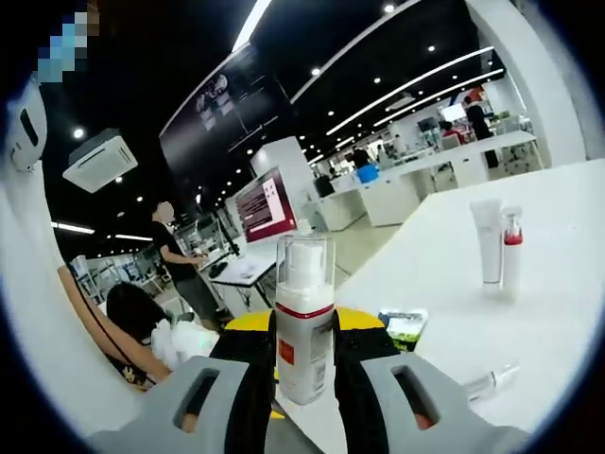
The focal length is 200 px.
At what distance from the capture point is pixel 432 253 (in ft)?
1.60

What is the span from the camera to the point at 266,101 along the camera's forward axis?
517 millimetres

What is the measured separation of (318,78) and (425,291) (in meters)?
3.73

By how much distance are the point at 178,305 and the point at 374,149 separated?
210.99 inches

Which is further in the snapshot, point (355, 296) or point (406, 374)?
point (355, 296)

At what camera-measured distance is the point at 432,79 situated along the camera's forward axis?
135.39 inches

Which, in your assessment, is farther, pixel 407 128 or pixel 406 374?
pixel 407 128

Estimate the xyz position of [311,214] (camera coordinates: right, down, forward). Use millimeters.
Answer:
(169, -212, 4588)

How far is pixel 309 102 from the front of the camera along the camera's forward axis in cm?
368.3

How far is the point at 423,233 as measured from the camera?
624 mm

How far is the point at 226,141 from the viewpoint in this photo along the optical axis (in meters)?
0.60

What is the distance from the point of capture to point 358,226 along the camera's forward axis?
12.162 ft

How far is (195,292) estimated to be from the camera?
60.31 inches

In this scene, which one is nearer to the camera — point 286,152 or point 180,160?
point 180,160

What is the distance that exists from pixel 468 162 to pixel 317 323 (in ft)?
7.90

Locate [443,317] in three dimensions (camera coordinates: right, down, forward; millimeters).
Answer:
(259, 174, 274)

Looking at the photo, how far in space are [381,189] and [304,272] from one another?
9.669 ft

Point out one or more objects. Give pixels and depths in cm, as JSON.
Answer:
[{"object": "white pump bottle", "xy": [303, 331], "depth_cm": 9.3}]
